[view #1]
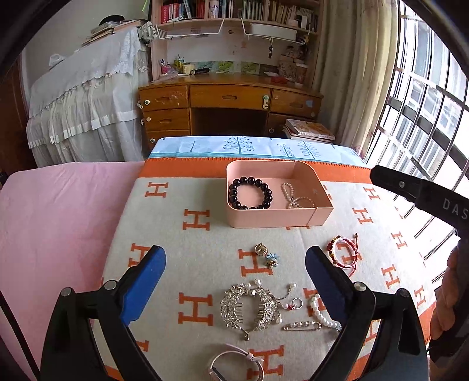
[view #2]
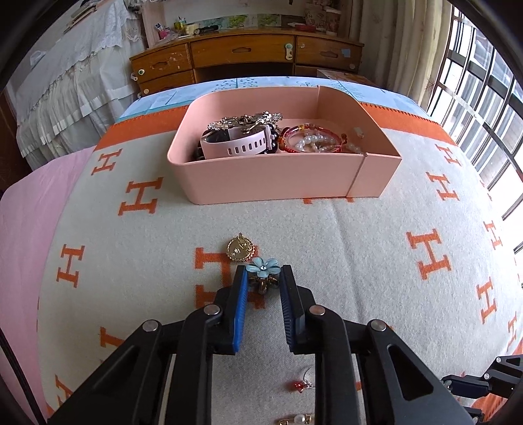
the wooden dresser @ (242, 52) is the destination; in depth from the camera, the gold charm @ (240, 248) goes farther
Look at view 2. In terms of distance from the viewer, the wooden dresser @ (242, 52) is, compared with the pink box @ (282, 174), farther.
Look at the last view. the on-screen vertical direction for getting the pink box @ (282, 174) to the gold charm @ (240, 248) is down
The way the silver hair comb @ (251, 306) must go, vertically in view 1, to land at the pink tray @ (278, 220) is up.
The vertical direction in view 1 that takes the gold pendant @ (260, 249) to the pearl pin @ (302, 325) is down.
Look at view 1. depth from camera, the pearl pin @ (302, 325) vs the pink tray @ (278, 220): closer
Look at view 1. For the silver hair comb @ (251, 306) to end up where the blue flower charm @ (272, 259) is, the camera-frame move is 0.033 m to the right, 0.053 m up and 0.043 m forward.
